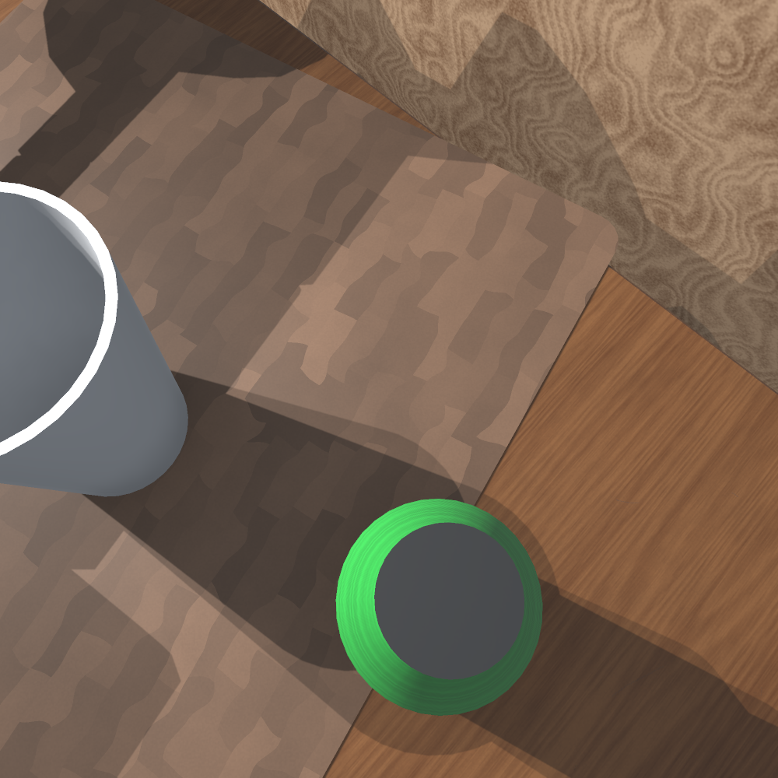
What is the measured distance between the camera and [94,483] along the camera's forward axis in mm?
212

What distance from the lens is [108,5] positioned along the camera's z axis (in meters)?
0.32

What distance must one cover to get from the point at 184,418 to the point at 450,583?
5.81 inches

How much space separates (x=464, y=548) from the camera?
5.43 inches

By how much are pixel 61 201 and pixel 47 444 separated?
0.06 m

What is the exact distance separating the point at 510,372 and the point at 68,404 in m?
0.16

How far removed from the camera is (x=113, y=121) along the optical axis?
0.30m

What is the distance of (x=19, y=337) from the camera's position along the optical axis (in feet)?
0.74

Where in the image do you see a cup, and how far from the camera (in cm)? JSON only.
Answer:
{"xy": [54, 344], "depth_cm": 23.8}

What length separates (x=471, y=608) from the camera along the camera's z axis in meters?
0.13

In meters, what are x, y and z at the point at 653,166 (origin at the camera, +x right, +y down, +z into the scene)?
(0.224, -0.189, 0.573)

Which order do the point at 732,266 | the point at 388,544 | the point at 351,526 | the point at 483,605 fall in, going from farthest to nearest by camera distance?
1. the point at 732,266
2. the point at 351,526
3. the point at 388,544
4. the point at 483,605

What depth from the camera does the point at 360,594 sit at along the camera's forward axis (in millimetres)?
156

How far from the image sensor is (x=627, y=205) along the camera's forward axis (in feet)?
2.07

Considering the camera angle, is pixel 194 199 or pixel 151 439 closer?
pixel 151 439

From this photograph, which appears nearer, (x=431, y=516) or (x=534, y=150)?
(x=431, y=516)

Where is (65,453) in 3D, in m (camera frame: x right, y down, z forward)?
(-0.083, 0.016, 0.173)

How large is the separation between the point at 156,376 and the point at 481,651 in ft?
0.42
